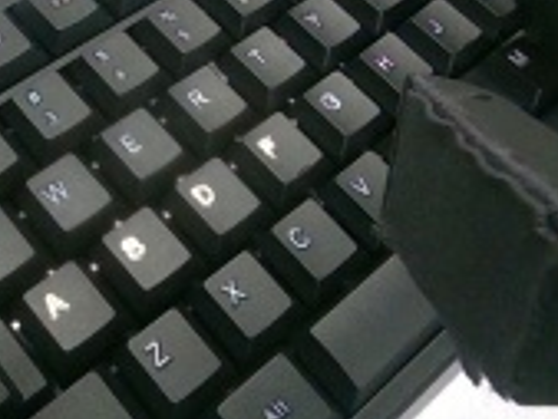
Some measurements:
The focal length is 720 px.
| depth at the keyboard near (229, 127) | 156 mm |
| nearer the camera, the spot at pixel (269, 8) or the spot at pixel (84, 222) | The spot at pixel (84, 222) |
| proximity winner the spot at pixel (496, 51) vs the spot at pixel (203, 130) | The spot at pixel (203, 130) |
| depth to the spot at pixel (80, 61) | 153 mm |
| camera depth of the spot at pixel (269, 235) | 148 mm |
